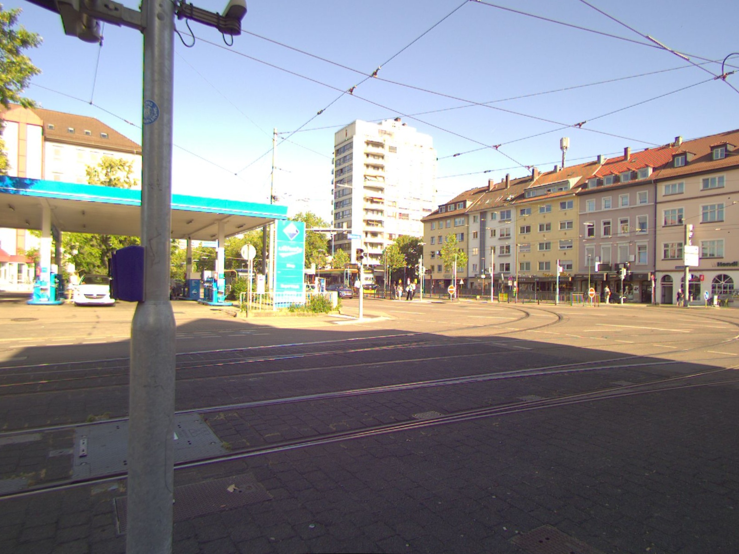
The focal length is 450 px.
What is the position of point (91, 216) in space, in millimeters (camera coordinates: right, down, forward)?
(-16350, -3385, 26085)

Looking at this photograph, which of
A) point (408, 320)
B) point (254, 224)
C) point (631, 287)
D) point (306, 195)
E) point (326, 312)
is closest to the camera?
point (408, 320)

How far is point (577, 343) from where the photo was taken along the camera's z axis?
10.7 metres

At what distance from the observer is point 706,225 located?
51.6 metres

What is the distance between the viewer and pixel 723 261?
50.2 m

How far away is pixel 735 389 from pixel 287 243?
1622 centimetres

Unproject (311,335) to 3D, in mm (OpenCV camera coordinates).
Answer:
(-1460, 1408, 11340)

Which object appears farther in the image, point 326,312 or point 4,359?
point 326,312

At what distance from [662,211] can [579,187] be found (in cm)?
1117

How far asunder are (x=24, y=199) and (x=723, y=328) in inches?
1105

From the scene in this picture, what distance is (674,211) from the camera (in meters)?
58.8

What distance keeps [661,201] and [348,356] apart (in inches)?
2353

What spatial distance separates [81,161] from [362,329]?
55.7 metres

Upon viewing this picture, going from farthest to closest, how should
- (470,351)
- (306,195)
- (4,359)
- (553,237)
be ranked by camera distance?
(553,237) > (306,195) > (470,351) > (4,359)

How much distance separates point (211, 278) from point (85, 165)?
1370 inches

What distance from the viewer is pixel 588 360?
8.33m

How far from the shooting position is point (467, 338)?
36.2 ft

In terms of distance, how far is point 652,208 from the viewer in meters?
56.4

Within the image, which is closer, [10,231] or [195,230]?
[195,230]

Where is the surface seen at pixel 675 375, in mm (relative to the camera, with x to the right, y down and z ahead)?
(4746, 1472, 7239)

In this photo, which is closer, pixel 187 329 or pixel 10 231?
pixel 187 329

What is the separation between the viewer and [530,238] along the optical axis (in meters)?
70.9

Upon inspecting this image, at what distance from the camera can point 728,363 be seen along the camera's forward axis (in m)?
8.38
